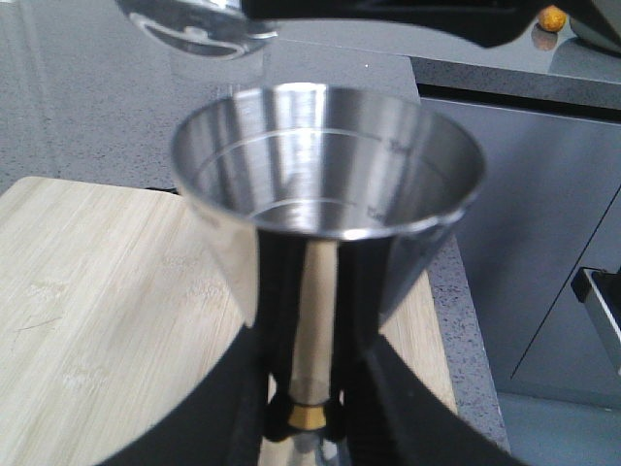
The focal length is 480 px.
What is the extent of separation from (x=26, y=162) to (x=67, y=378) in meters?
0.23

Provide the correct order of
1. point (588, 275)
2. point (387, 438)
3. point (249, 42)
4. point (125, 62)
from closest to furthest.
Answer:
point (387, 438) < point (249, 42) < point (588, 275) < point (125, 62)

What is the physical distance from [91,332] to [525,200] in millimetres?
788

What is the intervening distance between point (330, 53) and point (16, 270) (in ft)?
1.75

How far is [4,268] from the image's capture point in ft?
0.87

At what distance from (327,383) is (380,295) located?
28 mm

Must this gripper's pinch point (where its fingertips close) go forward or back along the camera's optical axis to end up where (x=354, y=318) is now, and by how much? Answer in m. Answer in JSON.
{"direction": "back", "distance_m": 0.045}

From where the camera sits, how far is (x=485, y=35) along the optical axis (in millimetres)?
119

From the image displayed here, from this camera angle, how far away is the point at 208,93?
0.53 meters

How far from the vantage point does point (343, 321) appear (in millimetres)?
71

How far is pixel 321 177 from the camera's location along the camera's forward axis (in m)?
0.10

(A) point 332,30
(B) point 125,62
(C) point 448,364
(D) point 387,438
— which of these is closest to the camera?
(D) point 387,438

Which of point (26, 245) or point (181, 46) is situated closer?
point (181, 46)

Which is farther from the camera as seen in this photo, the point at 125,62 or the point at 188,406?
the point at 125,62

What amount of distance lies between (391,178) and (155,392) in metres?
0.17

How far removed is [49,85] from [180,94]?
0.13 m

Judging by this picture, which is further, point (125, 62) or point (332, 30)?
point (332, 30)

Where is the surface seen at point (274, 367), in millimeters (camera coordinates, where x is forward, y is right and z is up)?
(88, -7, -28)

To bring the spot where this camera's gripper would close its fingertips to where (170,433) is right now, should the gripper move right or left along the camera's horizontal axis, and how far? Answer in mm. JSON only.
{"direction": "left", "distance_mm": 19}

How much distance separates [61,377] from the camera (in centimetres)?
21.6

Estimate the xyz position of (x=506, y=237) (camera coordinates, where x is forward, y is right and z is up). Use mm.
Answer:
(902, 367, -45)

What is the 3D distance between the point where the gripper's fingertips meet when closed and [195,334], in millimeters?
141

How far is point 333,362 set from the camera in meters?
0.08

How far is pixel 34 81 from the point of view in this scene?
1.661 ft

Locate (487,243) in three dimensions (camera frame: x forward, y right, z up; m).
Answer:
(0.914, 0.336, -0.057)

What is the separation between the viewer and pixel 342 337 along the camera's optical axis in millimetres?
75

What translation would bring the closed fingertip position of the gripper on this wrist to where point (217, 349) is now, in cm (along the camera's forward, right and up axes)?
(11.9, -4.5, -3.4)
